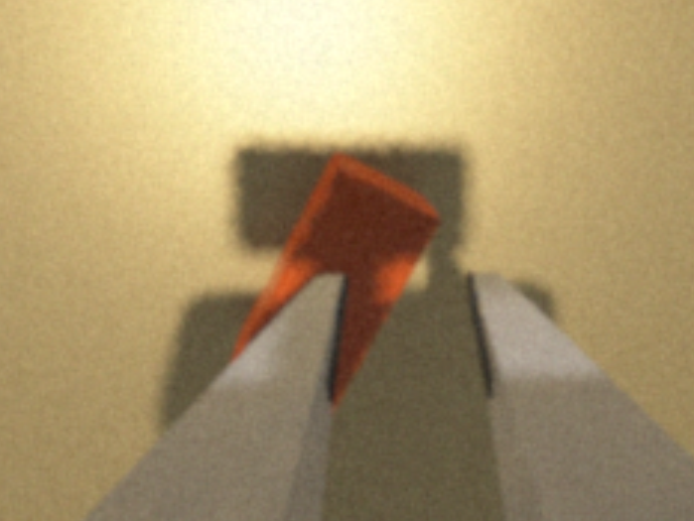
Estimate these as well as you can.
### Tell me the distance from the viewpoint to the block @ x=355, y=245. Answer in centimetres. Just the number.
17.0

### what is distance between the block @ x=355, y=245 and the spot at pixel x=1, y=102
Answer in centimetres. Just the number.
11.9

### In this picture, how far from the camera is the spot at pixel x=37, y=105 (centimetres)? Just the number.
19.7

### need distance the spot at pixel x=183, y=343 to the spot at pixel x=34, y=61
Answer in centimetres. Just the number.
10.1

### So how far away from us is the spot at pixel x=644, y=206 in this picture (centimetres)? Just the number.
21.3

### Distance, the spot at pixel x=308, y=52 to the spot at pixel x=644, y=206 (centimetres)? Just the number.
12.9

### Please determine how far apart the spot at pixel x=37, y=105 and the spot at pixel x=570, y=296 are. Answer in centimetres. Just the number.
18.9

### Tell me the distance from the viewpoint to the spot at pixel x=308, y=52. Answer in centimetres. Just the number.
19.5

